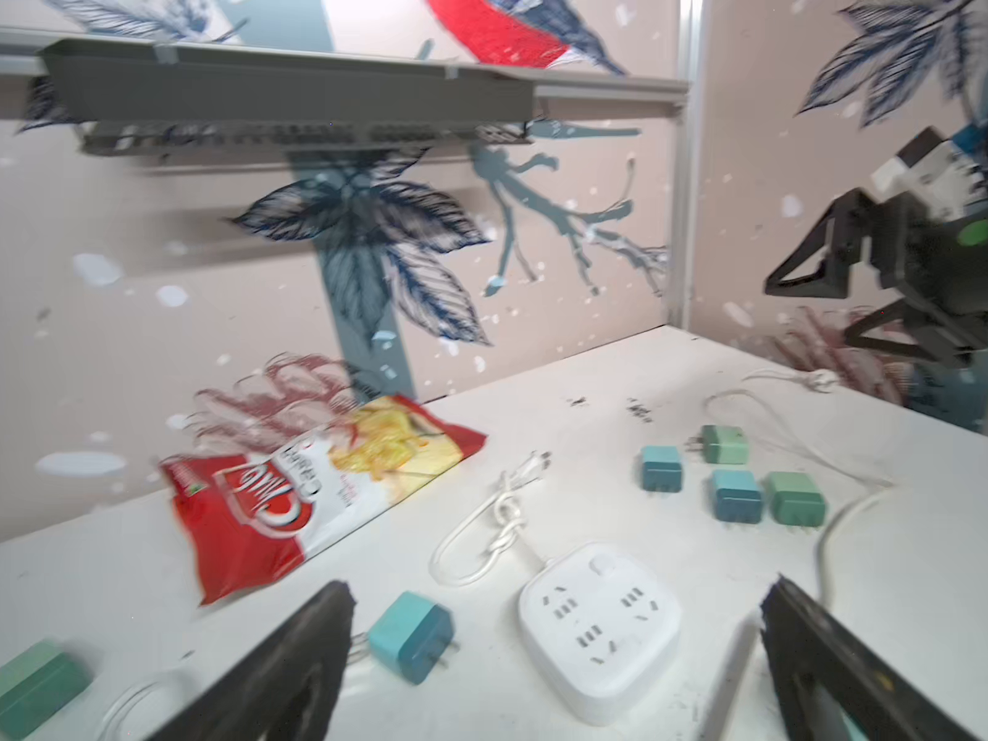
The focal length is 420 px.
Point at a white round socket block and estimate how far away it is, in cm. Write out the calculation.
Location: (601, 615)
Endpoints: (543, 675), (656, 580)
Size in the image = √((656 − 543)² + (675 − 580)²) = 148 px
True size ≈ 9.9 cm
Distance = focal length × true size ÷ size in the image = 420 × 9.9 ÷ 148 = 28.1 cm
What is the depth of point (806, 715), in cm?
8.0
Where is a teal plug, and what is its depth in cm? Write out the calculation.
Location: (411, 634)
Endpoints: (382, 615), (441, 655)
Size in the image = √((441 − 382)² + (655 − 615)²) = 71 px
True size ≈ 5.0 cm
Distance = focal length × true size ÷ size in the image = 420 × 5.0 ÷ 71 = 29.6 cm
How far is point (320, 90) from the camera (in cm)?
36.2
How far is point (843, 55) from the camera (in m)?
0.553
